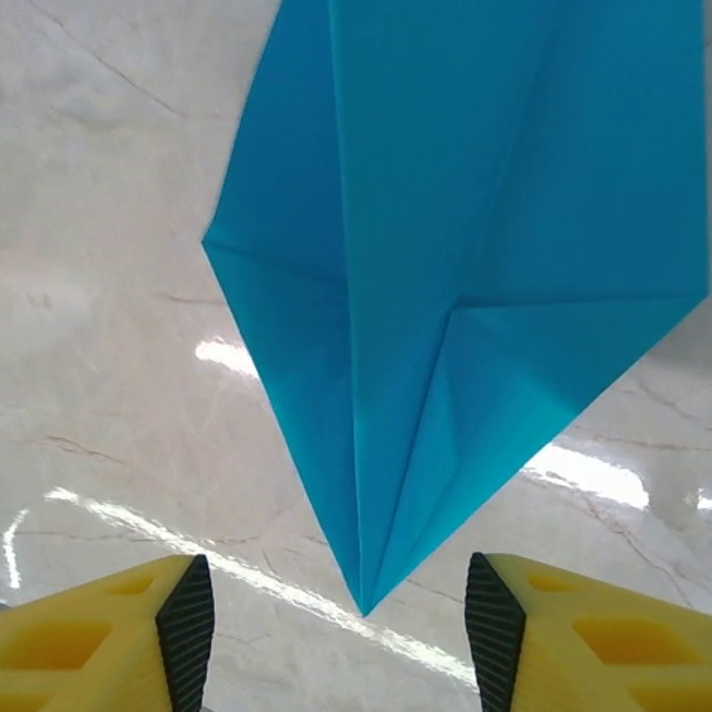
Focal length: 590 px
- fingertips to the teal paper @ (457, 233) (centimetres): right 3, up 4, forward 6
